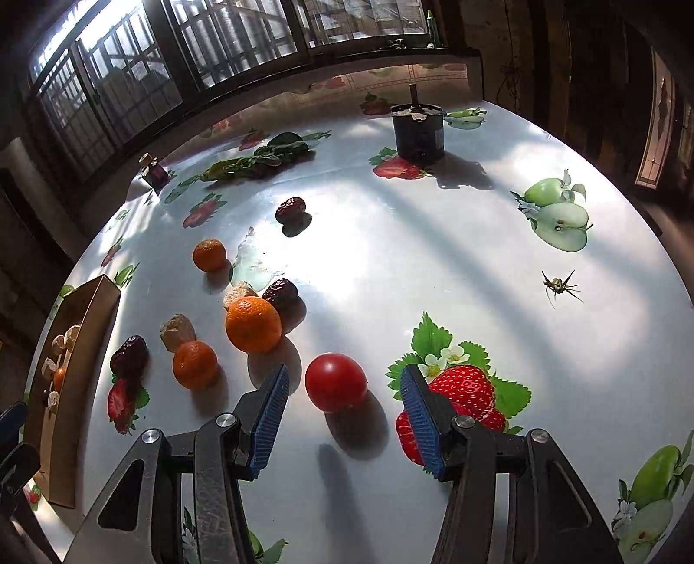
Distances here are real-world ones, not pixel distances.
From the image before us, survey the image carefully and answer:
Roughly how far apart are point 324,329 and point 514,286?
0.129 metres

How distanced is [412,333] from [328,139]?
0.343 meters

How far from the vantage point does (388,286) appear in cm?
17.4

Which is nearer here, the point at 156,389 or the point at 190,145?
the point at 156,389

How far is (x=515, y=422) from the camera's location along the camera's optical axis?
0.104 meters

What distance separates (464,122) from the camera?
31.0 centimetres

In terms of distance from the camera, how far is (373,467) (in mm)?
112

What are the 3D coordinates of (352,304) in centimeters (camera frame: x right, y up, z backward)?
(0.6, -0.3, -17.2)

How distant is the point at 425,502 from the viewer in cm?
9.5

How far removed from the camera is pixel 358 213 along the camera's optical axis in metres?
0.227

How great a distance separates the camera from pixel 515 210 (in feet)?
0.618

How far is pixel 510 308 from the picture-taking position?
0.142 m

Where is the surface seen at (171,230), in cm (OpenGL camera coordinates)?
(-24.7, 10.0, -31.7)

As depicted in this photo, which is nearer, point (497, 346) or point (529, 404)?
point (529, 404)

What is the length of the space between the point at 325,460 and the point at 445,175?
0.266m

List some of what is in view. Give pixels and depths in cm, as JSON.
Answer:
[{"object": "small stem scrap", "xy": [558, 284], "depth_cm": 13.9}, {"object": "red tomato", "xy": [336, 382], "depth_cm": 11.3}, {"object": "dark cylinder", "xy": [419, 135], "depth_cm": 23.6}]

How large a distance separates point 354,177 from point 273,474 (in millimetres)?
277

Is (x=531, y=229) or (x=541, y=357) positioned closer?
(x=541, y=357)
